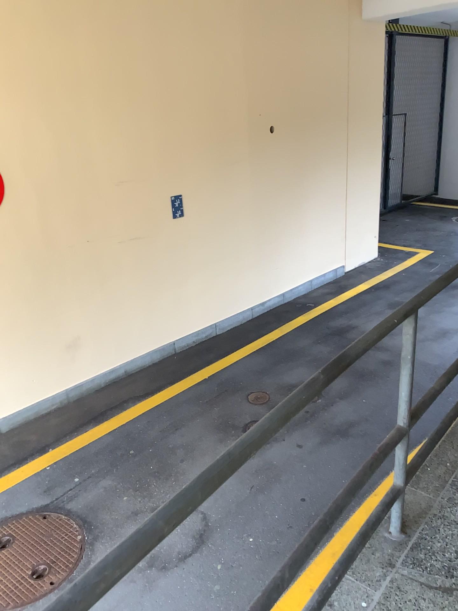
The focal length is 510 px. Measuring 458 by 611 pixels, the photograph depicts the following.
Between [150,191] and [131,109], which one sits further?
[150,191]

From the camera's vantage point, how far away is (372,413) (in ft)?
13.6

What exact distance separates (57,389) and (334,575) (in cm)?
352

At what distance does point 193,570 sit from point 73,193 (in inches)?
121

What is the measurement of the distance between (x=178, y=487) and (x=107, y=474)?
60cm

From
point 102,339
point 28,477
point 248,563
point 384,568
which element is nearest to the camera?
point 384,568

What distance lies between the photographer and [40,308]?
4.36 meters

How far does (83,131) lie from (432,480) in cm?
371

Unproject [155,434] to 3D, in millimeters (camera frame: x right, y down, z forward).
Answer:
(-602, 1120, 4195)

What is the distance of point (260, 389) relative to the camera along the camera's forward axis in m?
4.64

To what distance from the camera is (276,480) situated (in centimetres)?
352

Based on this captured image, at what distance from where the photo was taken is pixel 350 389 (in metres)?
4.57

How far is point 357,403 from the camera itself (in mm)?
4320

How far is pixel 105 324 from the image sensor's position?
4.87 m

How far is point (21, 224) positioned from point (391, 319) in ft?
11.4

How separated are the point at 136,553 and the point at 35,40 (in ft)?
13.5

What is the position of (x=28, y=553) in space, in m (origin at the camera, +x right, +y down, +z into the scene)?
(-1.22, 1.56, 3.10)

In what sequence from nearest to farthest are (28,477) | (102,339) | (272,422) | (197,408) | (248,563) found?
1. (272,422)
2. (248,563)
3. (28,477)
4. (197,408)
5. (102,339)

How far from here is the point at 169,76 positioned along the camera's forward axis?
478cm

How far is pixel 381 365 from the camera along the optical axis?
16.2ft

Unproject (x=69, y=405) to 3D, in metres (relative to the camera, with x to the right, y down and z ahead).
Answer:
(-1.46, 0.99, 4.68)

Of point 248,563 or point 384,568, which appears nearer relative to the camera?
point 384,568
